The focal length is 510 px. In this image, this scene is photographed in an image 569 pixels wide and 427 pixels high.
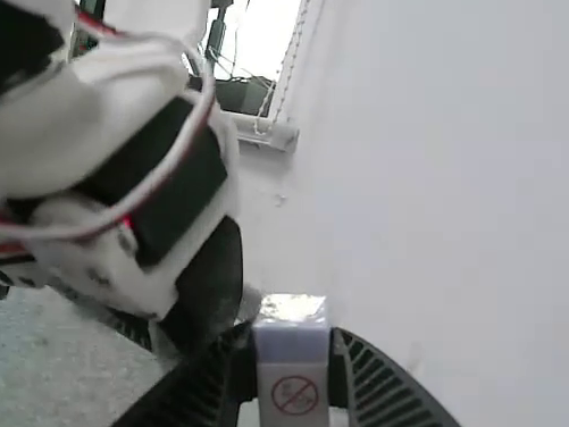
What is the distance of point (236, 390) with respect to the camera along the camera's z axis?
11.2 centimetres

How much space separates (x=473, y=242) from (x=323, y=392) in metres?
0.344

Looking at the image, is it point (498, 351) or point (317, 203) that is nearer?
point (498, 351)

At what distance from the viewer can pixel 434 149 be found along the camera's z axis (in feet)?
1.553

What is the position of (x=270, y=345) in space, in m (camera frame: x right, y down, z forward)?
(-0.003, 0.031, 0.121)

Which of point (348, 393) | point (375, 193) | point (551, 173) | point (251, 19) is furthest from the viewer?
point (251, 19)

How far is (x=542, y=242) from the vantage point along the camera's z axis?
0.392 m

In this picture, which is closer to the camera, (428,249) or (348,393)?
(348,393)

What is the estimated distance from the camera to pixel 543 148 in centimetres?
40.4

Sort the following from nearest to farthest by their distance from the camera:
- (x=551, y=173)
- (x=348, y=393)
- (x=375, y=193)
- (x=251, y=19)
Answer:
1. (x=348, y=393)
2. (x=551, y=173)
3. (x=375, y=193)
4. (x=251, y=19)

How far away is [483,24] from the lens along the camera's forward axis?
461 millimetres

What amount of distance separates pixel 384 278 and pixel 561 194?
17.5 cm

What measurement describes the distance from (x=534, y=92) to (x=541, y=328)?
7.64 inches

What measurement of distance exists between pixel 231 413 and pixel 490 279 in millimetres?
362

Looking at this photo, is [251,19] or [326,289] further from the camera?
[251,19]

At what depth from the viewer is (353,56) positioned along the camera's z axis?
559 millimetres

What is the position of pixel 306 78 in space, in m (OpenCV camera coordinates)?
(0.026, -0.157, 0.603)

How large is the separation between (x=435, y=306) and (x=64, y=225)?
1.291ft

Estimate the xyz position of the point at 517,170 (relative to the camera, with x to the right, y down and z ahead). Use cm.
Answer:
(19.4, -3.6, 41.5)

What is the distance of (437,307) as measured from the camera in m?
0.445

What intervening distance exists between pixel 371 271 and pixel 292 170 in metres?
0.164

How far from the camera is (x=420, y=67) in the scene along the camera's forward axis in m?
0.498

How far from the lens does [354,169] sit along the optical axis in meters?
0.534
